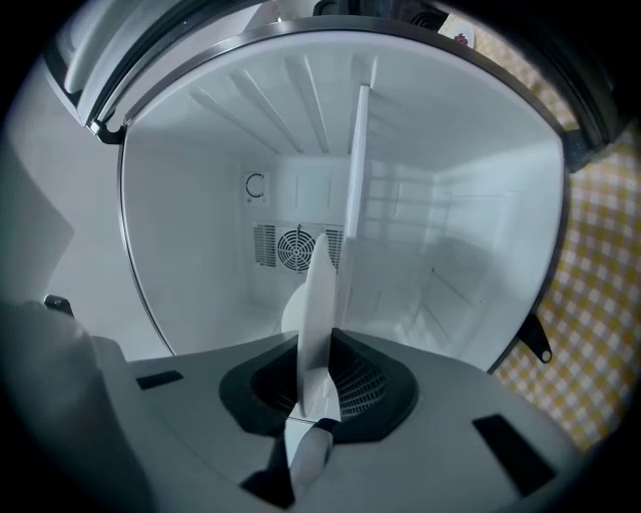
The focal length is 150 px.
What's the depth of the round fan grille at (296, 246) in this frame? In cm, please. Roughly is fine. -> I'd estimate 29cm.
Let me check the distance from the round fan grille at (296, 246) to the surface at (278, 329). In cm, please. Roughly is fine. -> roughly 19cm
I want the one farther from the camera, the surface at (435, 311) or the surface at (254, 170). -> The surface at (254, 170) lies farther out.
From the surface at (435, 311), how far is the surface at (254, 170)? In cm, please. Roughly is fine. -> Estimated: 41cm.
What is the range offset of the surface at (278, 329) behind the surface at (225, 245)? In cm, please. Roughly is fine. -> Close to 4cm.
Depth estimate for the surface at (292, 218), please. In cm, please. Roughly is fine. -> Close to 27cm.
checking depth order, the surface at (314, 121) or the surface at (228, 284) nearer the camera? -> The surface at (314, 121) is closer.
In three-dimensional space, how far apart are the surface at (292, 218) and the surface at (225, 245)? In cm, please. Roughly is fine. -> 14cm
